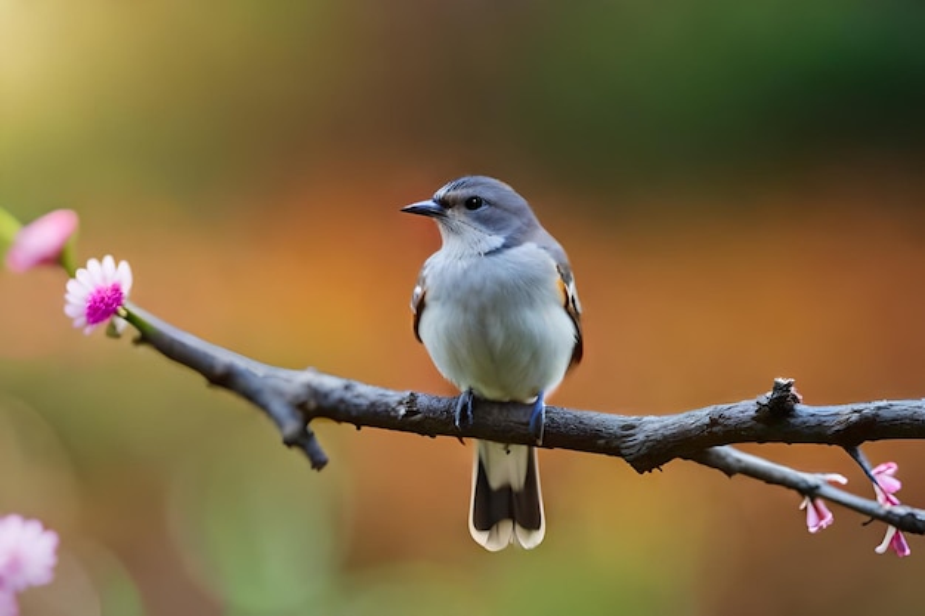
Please tell me the depth of the pink flower at <890, 500> as seen from the camera. 440 millimetres.
How far does the small perched bird at <497, 336> lie from the point of view of this shot? 550 millimetres.
Find the depth of the spot at <232, 514>. 711 millimetres.
Work out how far the small perched bird at <497, 336> is from the pink flower at <890, 500>. 162 millimetres.
Estimate the distance from the camera to the spot at <365, 58>. 784 millimetres.
